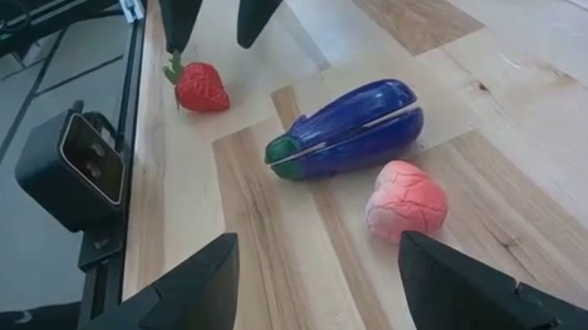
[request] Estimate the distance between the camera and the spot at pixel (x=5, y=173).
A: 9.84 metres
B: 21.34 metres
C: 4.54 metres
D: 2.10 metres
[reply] D
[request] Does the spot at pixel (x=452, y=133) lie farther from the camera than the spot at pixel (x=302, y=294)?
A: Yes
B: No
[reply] A
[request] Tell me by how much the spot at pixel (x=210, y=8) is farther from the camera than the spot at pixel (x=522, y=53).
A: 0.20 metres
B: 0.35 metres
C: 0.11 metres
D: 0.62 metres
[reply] A
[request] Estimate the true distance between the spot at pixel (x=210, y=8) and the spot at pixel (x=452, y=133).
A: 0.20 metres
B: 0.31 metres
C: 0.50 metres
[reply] B
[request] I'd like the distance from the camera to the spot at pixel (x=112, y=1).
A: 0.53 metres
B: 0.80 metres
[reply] A
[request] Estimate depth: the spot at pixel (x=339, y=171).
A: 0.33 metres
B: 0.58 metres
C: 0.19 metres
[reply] C
